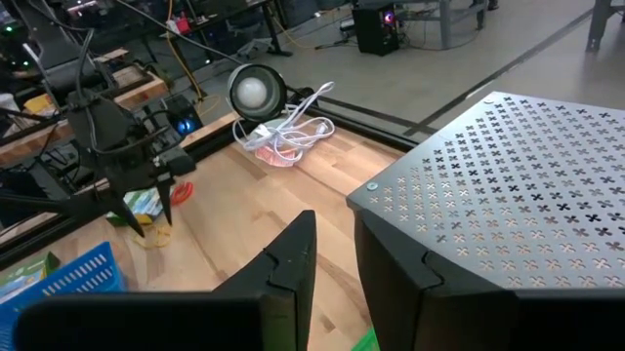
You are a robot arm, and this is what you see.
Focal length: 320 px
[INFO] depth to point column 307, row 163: 59.7 centimeters
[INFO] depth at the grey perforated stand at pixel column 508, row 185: 24.6 centimeters
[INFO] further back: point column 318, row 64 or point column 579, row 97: point column 318, row 64
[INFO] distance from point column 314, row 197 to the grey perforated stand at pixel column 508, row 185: 30.5 centimeters
